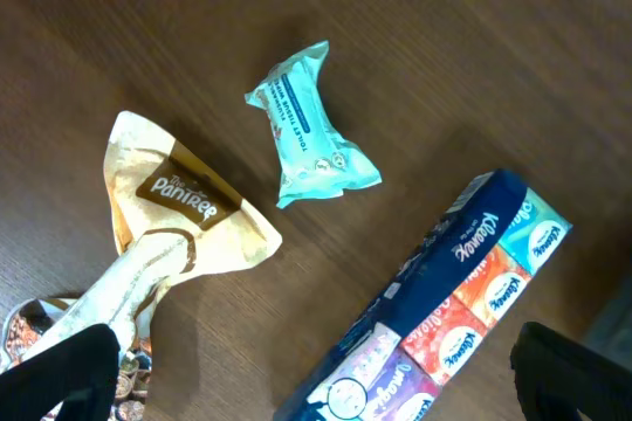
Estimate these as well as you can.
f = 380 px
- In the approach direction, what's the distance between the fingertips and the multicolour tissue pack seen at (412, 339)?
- 13.0 cm
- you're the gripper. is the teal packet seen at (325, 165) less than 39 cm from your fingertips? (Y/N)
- Y
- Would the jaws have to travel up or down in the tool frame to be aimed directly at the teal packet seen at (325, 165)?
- down
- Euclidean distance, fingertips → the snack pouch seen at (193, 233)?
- 20.1 cm
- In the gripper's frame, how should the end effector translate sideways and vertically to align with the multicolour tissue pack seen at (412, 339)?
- right 5.8 cm, down 12.7 cm
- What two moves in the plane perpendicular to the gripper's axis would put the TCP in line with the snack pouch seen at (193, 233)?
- left 9.7 cm, down 6.1 cm
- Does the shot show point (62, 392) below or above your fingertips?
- below
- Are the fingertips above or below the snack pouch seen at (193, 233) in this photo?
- below
